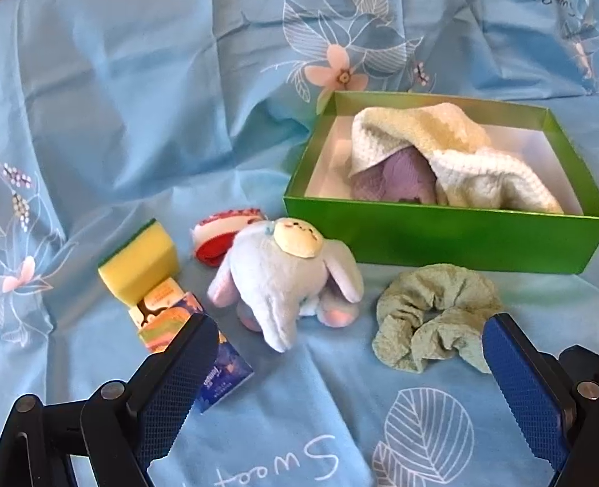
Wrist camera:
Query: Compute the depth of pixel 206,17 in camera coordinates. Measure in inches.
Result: Roughly 13in.
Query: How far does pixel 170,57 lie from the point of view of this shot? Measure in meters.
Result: 0.34m.
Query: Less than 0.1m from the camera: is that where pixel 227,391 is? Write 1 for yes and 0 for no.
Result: 0
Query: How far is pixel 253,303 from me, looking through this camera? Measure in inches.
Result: Its depth is about 8in.
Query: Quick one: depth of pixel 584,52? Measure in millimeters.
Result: I'd estimate 457mm.
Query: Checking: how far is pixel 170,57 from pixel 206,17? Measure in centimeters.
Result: Just about 6cm.
